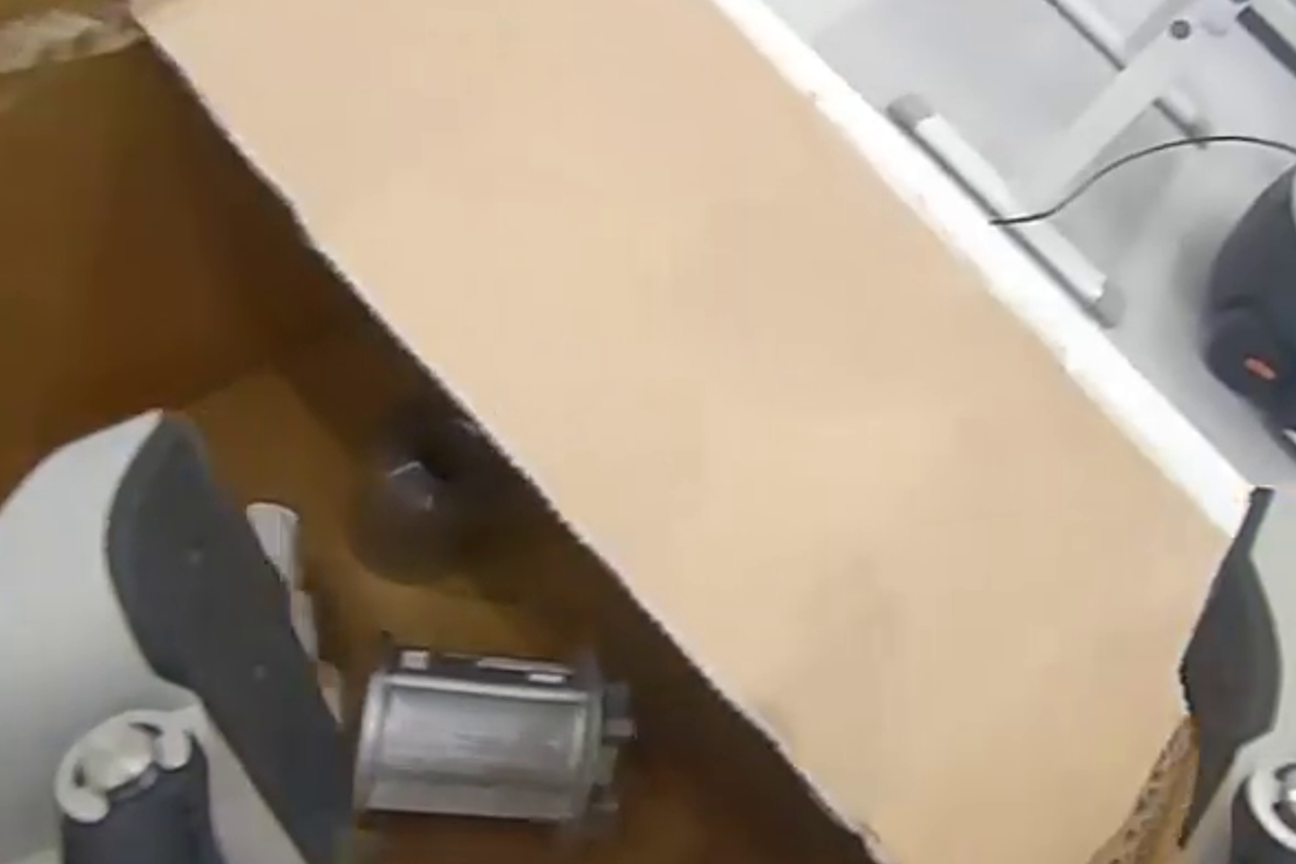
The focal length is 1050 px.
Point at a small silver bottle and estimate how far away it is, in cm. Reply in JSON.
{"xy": [488, 746], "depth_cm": 25.4}
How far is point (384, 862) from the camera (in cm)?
27.1
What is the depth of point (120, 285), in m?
0.236
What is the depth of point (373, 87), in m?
0.192
